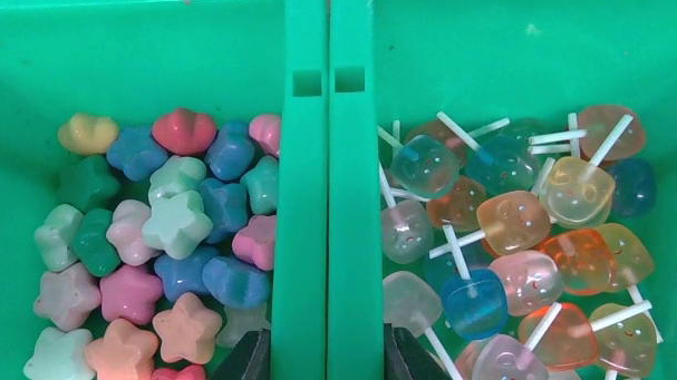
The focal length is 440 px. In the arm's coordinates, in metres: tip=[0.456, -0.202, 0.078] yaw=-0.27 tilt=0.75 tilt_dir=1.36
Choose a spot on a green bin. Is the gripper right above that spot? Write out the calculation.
Green bin: pixel (226, 42)
Going straight down, the gripper lands at: (327, 355)
Error right in the picture ≈ -0.027 m
Error up in the picture ≈ 0.083 m
Picture right, in the arm's axes = (cos(yaw), sin(yaw)) = (cos(-0.27), sin(-0.27)) = (0.964, -0.267)
Picture up, in the arm's axes = (-sin(yaw), cos(yaw)) = (0.267, 0.964)
Move = error right × picture right + error up × picture up = -0.027 × (0.964, -0.267) + 0.083 × (0.267, 0.964) = (-0.004, 0.087) m
Target = tip + move = (0.456, -0.202) + (-0.004, 0.087) = (0.452, -0.115) m
Distance to move = √((-0.004)² + 0.087²) = 0.087 m
Lined up (within 0.02 m)? 0.087 ≥ 0.02, so no
